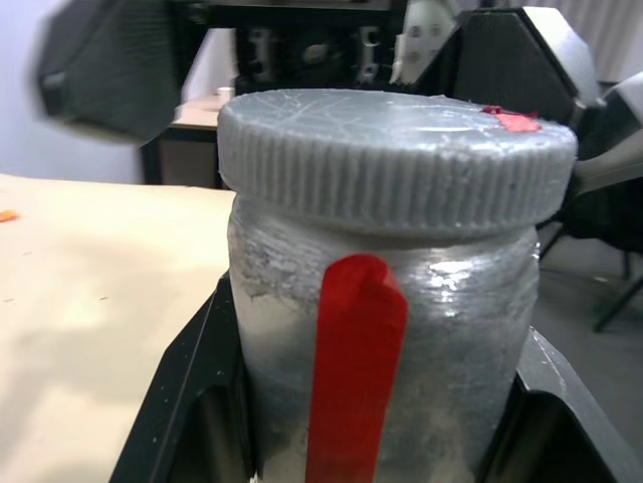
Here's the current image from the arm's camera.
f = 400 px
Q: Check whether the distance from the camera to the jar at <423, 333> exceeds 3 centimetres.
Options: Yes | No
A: Yes
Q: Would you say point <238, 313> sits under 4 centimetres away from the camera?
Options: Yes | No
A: No
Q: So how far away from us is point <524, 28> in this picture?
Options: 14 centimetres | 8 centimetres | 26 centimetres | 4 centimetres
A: 8 centimetres
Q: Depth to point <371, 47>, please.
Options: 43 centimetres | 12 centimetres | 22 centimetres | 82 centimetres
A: 12 centimetres
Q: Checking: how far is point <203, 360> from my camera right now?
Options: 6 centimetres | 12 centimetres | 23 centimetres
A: 6 centimetres
